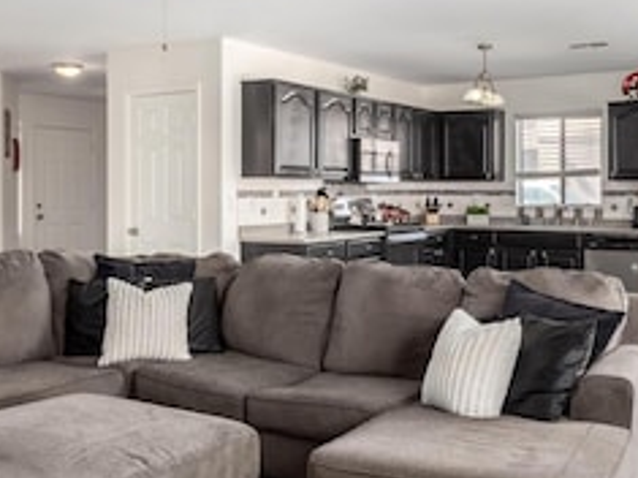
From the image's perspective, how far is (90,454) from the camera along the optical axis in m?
2.26

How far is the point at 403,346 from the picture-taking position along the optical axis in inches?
133

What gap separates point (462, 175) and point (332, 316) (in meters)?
5.19

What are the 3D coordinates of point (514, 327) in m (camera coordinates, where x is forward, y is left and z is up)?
(2.84, -0.70, -0.31)

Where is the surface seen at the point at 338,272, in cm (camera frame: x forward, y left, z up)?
(376, -9, -15)

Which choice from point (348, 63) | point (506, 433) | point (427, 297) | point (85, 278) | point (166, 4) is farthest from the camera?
point (348, 63)

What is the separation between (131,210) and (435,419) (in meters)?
4.52

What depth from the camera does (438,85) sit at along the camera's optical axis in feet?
28.8

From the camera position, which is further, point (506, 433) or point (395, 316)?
point (395, 316)

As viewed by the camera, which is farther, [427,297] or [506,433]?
[427,297]

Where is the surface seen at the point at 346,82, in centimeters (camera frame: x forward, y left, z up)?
(744, -26, 149)

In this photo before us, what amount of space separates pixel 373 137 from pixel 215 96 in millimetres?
1937

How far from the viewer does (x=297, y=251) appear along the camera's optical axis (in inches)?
245

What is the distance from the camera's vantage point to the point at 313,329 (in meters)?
3.66

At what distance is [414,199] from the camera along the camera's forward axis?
8753 mm

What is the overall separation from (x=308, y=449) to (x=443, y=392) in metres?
0.65

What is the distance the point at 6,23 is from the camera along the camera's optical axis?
534 cm

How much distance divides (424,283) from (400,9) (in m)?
2.29

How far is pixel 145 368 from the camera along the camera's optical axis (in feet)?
11.8

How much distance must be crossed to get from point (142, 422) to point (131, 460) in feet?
0.95

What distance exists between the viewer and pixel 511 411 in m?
2.76

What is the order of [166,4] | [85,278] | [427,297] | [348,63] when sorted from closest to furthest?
[427,297]
[85,278]
[166,4]
[348,63]

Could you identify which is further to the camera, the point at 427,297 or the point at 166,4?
the point at 166,4
